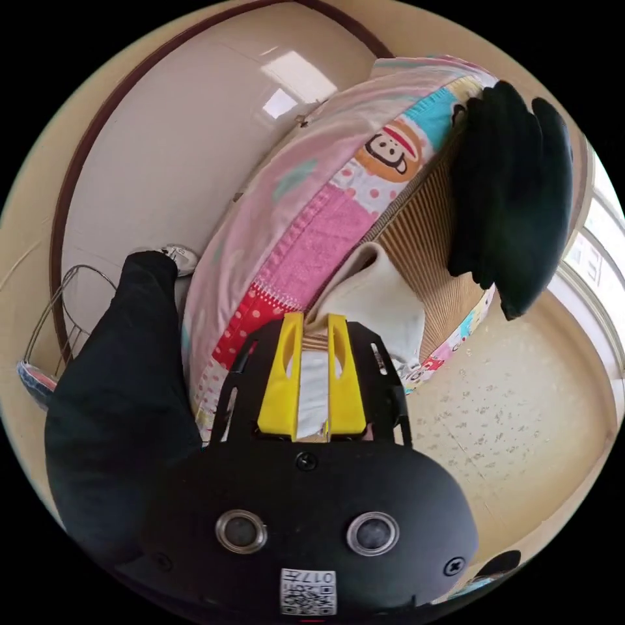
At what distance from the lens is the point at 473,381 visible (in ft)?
3.631

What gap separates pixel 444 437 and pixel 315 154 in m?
1.843

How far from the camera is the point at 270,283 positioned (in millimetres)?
180

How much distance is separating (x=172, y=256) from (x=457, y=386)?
1.995 metres

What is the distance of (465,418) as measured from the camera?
3.467ft

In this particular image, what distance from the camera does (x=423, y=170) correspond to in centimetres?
13.4

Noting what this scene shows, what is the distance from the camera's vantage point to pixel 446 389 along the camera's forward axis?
123.4 centimetres

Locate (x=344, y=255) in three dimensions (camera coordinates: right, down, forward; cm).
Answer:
(2.8, -6.4, 17.7)

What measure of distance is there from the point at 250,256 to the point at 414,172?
192 mm

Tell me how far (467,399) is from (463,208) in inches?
62.54

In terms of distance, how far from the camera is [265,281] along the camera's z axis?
180 mm

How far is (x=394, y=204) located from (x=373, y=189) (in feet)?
0.094

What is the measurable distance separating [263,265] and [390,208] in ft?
0.461

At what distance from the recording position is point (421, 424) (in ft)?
4.197

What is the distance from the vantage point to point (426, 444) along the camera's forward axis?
1188mm

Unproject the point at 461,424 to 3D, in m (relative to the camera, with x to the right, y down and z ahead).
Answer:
(1.180, 0.849, 1.058)

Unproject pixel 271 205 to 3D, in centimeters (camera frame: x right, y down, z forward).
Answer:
(-4.7, -12.0, 17.0)

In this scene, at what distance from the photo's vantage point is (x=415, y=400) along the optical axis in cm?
137.6
